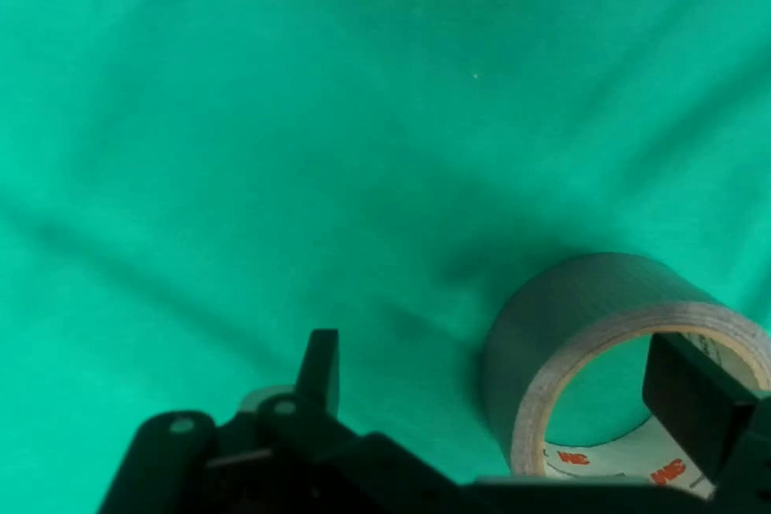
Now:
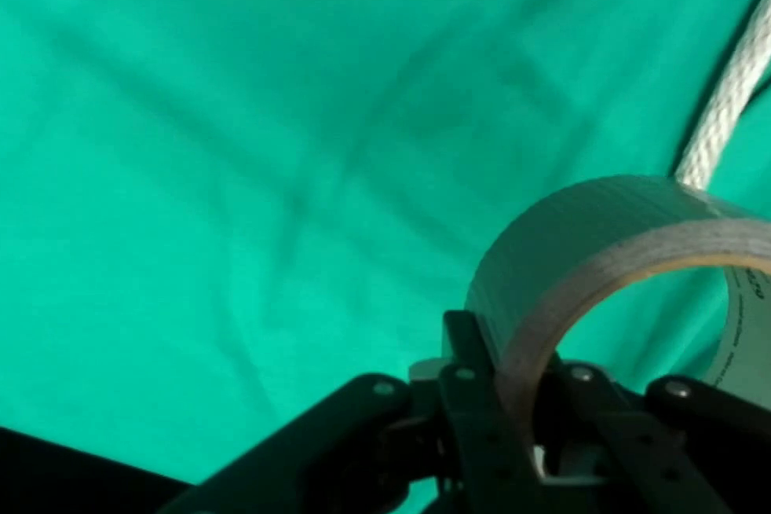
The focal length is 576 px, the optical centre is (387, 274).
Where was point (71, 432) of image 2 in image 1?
out of view
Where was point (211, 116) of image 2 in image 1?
[262, 280]
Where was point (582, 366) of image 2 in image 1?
on the gripper
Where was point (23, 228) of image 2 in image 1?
[11, 433]
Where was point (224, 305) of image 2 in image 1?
out of view
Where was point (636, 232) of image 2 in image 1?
moved
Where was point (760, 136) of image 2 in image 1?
out of view
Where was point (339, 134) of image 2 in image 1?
[433, 293]
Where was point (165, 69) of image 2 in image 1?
[201, 225]
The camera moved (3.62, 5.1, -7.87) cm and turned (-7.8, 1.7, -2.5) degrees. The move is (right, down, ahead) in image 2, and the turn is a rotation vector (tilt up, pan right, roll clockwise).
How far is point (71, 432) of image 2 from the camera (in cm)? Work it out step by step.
In image 1: out of view, so can't triangulate
Depth ≈ 39.2 cm
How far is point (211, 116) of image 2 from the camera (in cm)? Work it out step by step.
In image 1: (262, 280)
Lens distortion: small
With the camera's turn undone = (262, 280) rotated by (7.8, -1.7, 2.5) degrees = (244, 195)
Shift in y = 195 - 116 = 79 px
Pixels from centre = 195 - 274 = -79 px
Depth = (focal length × move down - pixels from centre × move ahead) / shift = (576 × 5.1 - (-79) × (-7.87)) / 79 = (2937.6 - 621.73) / 79 = 2315.87 / 79 = 29.3 cm
